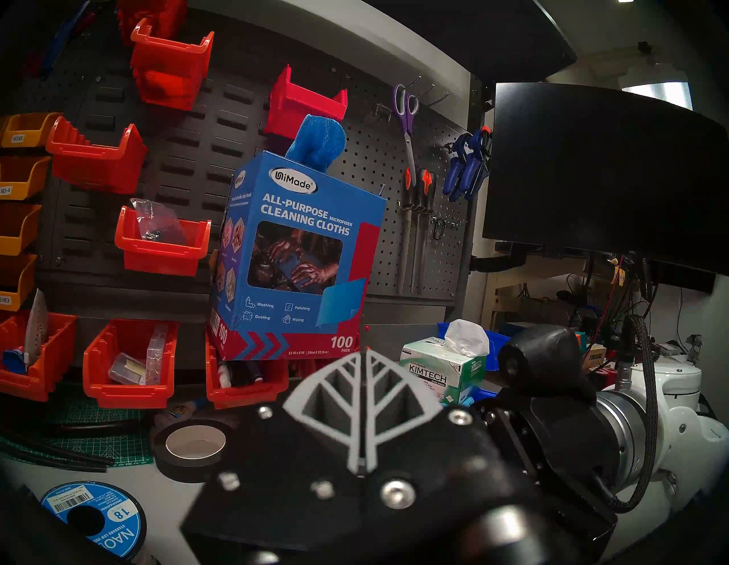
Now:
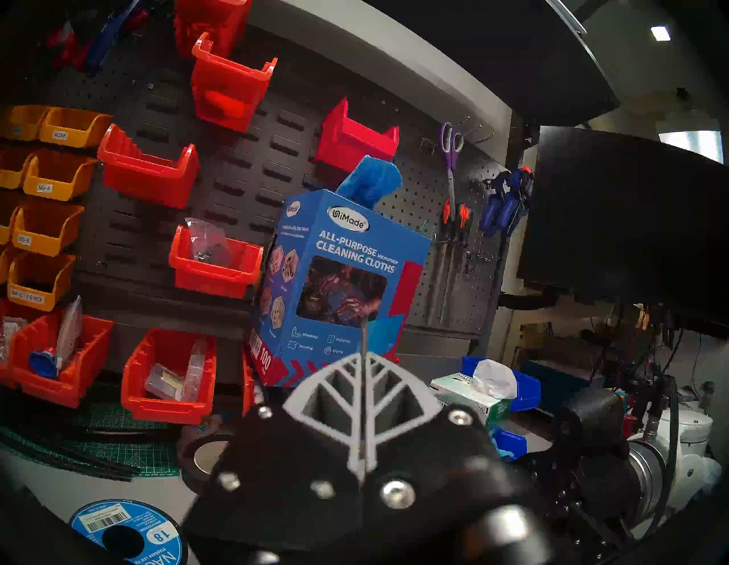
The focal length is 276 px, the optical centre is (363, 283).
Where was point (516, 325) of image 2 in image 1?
[491, 289]
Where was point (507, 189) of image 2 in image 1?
[469, 151]
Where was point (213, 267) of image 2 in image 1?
[160, 245]
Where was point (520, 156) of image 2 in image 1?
[481, 119]
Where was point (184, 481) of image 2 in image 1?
[158, 469]
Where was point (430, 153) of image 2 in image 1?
[387, 119]
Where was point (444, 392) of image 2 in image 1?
[417, 355]
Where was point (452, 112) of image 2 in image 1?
[409, 78]
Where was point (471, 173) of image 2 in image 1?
[432, 138]
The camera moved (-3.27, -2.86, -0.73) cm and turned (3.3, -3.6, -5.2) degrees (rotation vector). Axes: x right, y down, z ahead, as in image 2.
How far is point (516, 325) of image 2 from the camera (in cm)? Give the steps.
Match in image 1: (491, 289)
Lens distortion: small
Corrected for the turn = (491, 289) rotated by (-3.3, 3.6, 5.2) degrees = (511, 318)
Parallax in y = 318 - 325 = -7 px, too small to triangulate
Depth by eye ~ 103.1 cm
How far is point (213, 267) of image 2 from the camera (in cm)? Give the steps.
Match in image 1: (160, 245)
Lens distortion: too large to triangulate
Depth by eye ~ 31.6 cm
